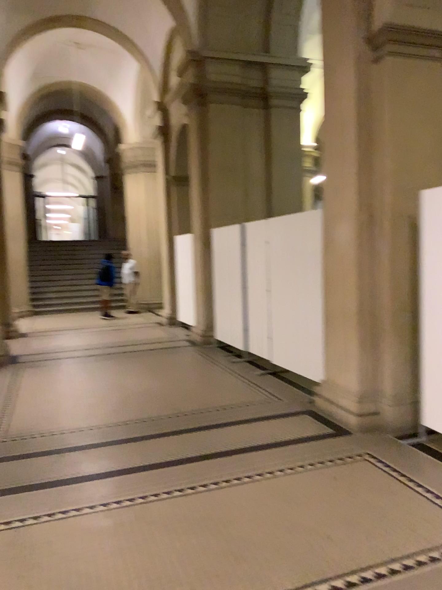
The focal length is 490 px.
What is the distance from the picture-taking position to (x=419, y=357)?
401 cm

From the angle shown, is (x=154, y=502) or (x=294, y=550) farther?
(x=154, y=502)

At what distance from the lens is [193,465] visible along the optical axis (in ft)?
11.6

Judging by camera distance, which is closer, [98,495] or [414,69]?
[98,495]

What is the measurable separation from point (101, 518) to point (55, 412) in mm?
2176

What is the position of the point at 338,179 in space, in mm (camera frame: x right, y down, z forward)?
(1008, -981, 4234)

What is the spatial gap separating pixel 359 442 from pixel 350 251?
158 centimetres

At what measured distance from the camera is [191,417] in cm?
455

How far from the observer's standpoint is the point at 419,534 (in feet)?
8.46

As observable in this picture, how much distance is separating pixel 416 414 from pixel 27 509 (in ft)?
9.87

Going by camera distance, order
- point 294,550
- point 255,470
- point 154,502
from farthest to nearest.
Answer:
point 255,470
point 154,502
point 294,550

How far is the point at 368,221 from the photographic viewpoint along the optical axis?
4.10 meters

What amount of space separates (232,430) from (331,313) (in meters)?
1.36

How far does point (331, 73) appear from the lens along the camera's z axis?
4102 mm

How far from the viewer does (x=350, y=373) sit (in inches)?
170

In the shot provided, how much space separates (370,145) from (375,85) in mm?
457

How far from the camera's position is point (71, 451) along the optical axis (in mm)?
3850

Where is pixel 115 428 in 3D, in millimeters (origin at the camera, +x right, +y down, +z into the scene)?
(-942, 1193, 4316)

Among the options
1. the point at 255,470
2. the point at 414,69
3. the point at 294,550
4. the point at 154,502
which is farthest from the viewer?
the point at 414,69

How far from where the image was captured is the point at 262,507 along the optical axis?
2.91 m

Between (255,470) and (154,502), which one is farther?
(255,470)

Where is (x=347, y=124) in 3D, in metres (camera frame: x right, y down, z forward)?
(1.05, -1.41, 4.11)

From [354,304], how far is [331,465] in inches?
55.3
